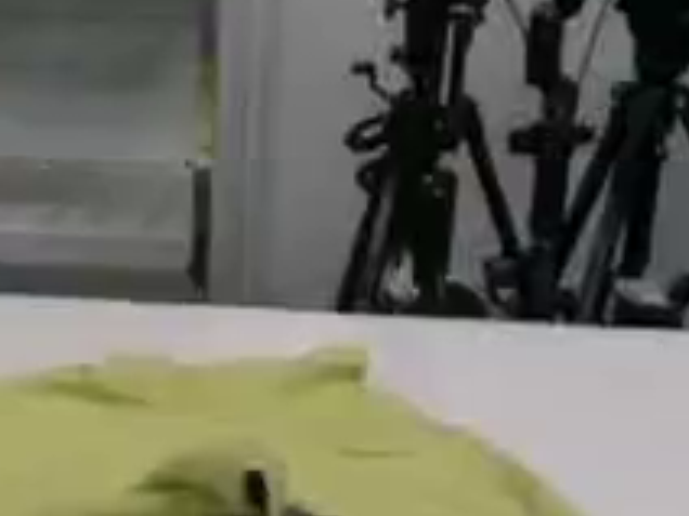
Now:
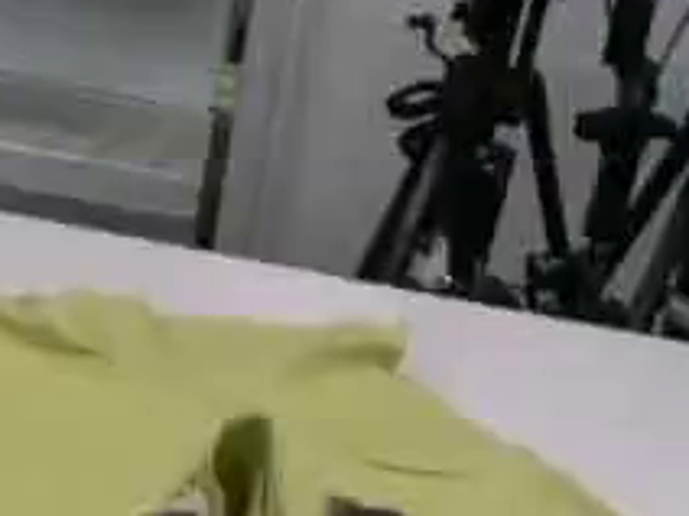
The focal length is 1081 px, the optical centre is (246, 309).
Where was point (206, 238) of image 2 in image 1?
[201, 280]
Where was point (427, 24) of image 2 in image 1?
[369, 69]
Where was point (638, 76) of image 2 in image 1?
[557, 93]
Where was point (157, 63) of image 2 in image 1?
[138, 131]
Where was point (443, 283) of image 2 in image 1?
[411, 295]
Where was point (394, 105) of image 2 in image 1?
[350, 141]
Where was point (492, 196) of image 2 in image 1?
[443, 216]
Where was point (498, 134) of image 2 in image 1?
[442, 161]
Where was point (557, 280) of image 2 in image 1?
[513, 278]
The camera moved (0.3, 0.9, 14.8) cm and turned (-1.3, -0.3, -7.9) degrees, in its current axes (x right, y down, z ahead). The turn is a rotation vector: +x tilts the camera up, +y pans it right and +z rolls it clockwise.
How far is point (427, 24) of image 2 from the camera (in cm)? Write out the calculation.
Match in image 1: (369, 69)
Lens distortion: small
With the camera's turn undone = (369, 69) rotated by (1.3, 0.3, 7.9) degrees = (409, 63)
Shift in y = 63 - 24 = 39 px
Pixels from centre = 63 - 309 = -246 px
Depth = (focal length * move down - pixels from centre * move ahead) / shift = (1081 * 0.9 - (-246) * 14.8) / 39 = (972.9 - (-3640.8)) / 39 = 4613.7 / 39 = 118.3 cm
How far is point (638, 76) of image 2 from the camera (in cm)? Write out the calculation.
Match in image 1: (557, 93)
Lens distortion: small
With the camera's turn undone = (557, 93) rotated by (1.3, 0.3, 7.9) degrees = (593, 113)
Shift in x = 593 - 638 = -45 px
Pixels from centre = 593 - 246 = 347 px
Depth = (focal length * move right - pixels from centre * move ahead) / shift = (1081 * 0.3 - 347 * 14.8) / (-45) = (324.3 - 5135.6) / (-45) = -4811.3 / (-45) = 106.9 cm
